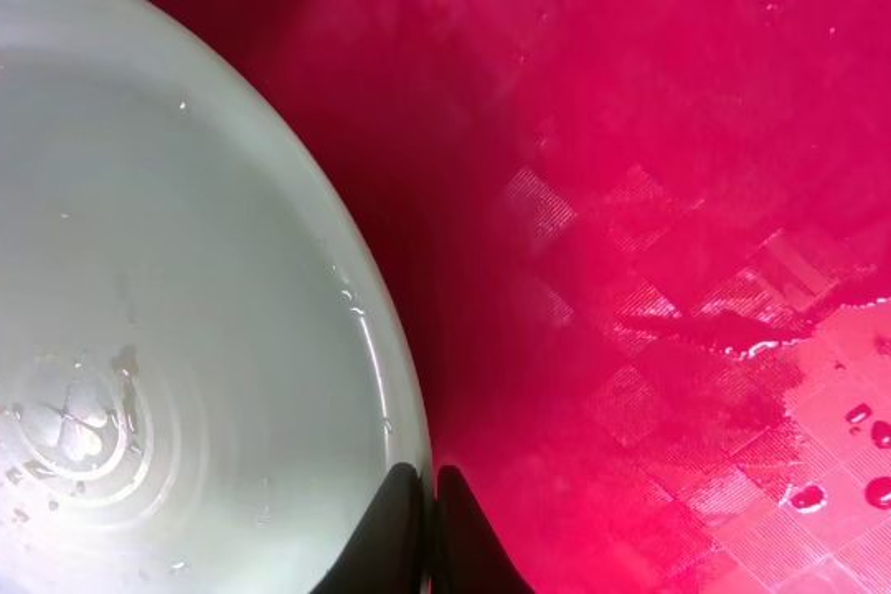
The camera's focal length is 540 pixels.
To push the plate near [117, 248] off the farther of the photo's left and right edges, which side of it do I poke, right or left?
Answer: Left.
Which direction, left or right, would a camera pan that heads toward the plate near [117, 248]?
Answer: Left.
